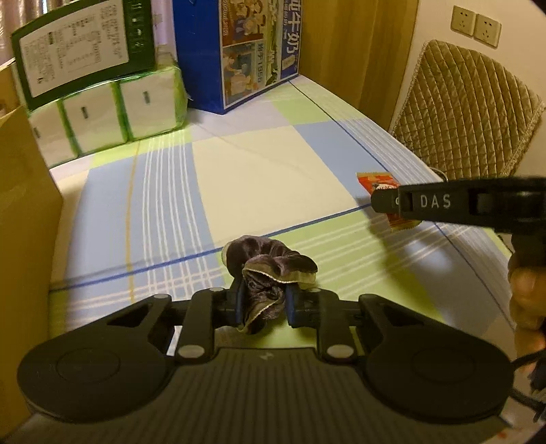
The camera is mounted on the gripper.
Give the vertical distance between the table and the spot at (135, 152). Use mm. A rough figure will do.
Around 0 millimeters

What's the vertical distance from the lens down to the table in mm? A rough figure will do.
Around 175 millimeters

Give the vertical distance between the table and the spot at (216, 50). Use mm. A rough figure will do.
Around 108 millimeters

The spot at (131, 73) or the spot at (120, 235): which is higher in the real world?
The spot at (131, 73)

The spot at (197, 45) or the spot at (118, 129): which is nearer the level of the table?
The spot at (118, 129)

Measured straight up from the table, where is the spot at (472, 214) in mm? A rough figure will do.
Around 118 millimeters

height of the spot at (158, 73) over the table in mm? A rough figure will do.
Around 93 millimeters

